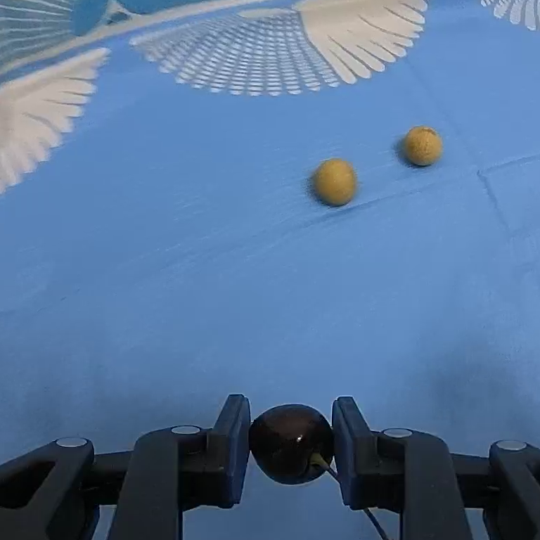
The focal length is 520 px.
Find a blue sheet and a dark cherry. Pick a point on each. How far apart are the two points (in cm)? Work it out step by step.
Blue sheet: pixel (165, 267), depth ~ 31.7 cm
Dark cherry: pixel (286, 435), depth ~ 12.7 cm
Gap in the image plane ~ 9.1 cm
Depth gap = 31.7 - 12.7 = 19.0 cm
Straight-line distance = sqrt(gap in the image plane**2 + depth gap**2) = sqrt(9.1**2 + 19.0**2) = 21.1 cm
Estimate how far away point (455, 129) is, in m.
0.359
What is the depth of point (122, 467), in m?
0.095
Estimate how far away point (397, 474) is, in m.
0.095
